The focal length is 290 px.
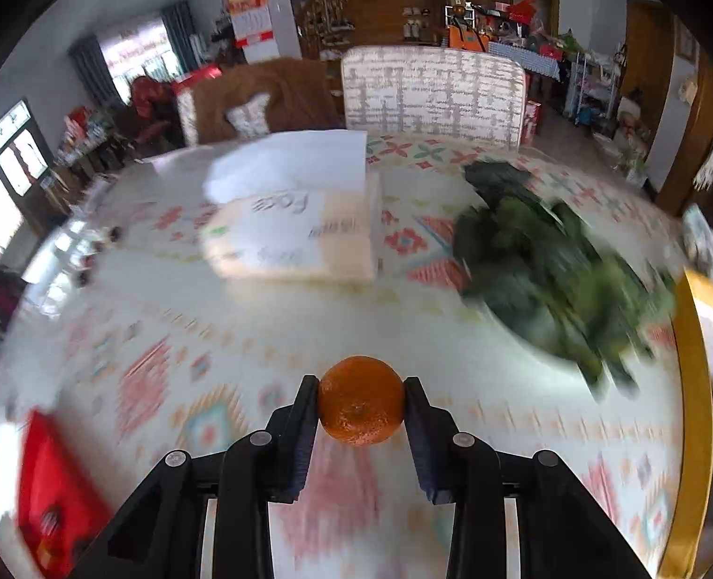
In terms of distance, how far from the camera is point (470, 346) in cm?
18.9

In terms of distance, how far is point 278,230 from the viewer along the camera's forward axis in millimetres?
200

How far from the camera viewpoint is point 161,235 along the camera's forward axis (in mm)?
322

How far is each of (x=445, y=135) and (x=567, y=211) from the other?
0.499 meters

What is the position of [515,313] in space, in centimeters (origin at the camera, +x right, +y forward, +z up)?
(10.7, 17.2, -1.5)

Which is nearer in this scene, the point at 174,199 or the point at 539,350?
the point at 539,350

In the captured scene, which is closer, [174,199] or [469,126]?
[174,199]

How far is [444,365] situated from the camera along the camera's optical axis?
18.3 centimetres

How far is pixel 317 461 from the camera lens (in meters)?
0.155

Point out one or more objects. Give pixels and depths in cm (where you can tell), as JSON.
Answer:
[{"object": "tissue box", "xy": [291, 230], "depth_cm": 19.9}, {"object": "red tray", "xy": [43, 491]}, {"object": "mandarin", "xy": [360, 401], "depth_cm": 10.1}]

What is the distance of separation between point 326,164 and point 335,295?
10.0 cm

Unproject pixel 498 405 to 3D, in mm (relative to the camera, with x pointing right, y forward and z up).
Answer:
(93, 161, -75)

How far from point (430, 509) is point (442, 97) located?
0.687 metres

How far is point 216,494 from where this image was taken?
0.190 feet

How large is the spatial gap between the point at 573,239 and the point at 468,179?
10.8 cm

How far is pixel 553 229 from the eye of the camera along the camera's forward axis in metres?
0.165

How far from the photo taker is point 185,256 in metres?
0.284

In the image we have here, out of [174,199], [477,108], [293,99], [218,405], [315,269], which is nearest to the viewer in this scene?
[218,405]
